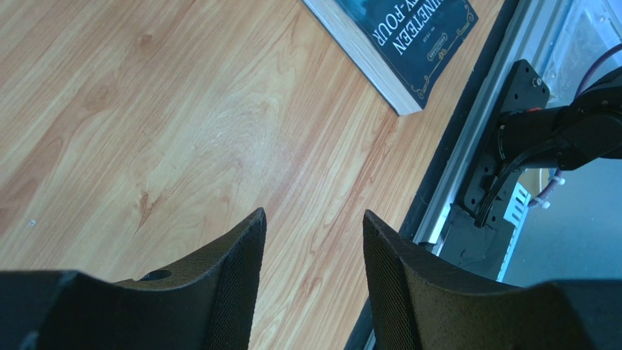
Of the point at <387, 83> and the point at <527, 32>, the one nearer the lens is the point at <387, 83>.
The estimated depth of the point at <359, 182> from the camera is 286 millimeters.
From the lens, the point at <23, 189> is about 183 millimeters away.
Between the point at <406, 305> and the point at <8, 144>, the one that lies farther from the camera is the point at <8, 144>.
The z-distance from the camera to the point at <444, 196> is 335 millimeters.
